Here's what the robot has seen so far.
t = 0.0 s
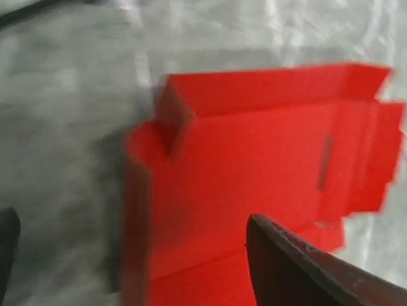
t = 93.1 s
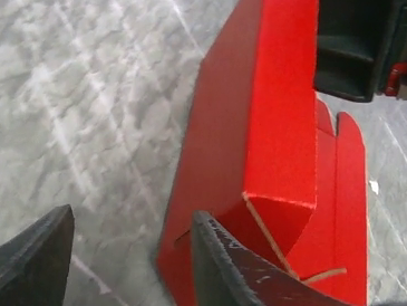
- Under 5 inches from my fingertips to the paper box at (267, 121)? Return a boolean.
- True
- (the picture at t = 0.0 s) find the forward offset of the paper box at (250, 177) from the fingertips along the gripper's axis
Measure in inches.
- 2.2 inches.
